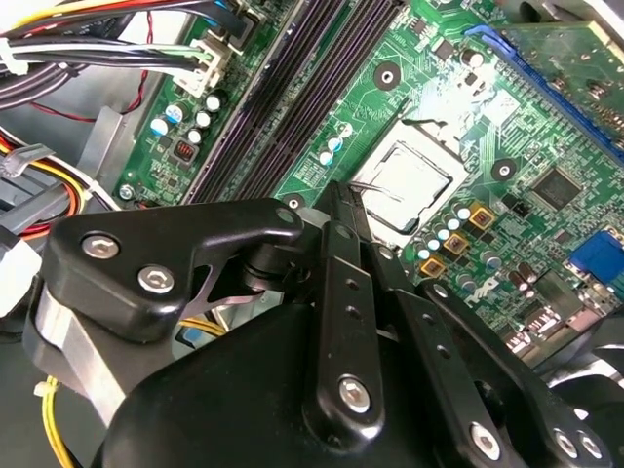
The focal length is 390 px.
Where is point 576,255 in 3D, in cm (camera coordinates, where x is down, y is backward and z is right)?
(1.3, -21.0, 14.6)

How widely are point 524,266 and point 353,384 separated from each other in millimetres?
190

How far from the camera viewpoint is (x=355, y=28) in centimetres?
16.0

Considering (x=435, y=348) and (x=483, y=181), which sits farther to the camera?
(x=483, y=181)

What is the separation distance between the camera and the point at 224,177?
19.0cm

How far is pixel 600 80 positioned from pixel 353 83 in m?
0.09

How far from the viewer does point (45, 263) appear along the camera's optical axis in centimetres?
7.2

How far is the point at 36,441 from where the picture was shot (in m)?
0.19

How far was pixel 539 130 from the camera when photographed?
18.2 cm

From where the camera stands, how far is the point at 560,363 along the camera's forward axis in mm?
181

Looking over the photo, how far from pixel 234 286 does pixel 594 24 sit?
0.12 meters

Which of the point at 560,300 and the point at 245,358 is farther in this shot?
the point at 560,300

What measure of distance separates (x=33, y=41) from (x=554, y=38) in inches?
6.17

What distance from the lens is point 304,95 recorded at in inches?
6.84

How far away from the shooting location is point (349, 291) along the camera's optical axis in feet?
0.30

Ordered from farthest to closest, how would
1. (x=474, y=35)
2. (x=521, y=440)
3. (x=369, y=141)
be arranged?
(x=369, y=141) → (x=474, y=35) → (x=521, y=440)

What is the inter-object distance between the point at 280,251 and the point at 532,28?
0.353 feet

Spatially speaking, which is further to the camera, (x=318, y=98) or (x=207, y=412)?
(x=318, y=98)

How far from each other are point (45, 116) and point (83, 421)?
0.16m

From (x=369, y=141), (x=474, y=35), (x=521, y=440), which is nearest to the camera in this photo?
(x=521, y=440)

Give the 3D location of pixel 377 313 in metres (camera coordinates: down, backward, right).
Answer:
(0.022, -0.106, 0.018)

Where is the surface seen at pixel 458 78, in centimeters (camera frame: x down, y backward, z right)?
(-6.9, -17.1, 6.6)

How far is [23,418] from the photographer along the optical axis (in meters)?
0.20
